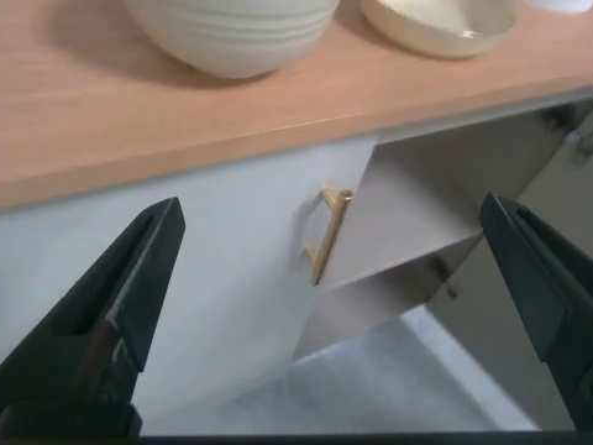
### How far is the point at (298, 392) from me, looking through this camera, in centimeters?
83.4 centimeters.

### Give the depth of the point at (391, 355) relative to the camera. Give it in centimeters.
92.1 centimeters.

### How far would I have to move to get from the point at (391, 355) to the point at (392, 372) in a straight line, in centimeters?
3.8 centimeters.

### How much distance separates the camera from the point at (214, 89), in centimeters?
25.9 centimeters.

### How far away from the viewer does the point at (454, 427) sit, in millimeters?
885 millimeters.

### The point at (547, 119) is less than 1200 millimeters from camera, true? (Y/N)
Y.

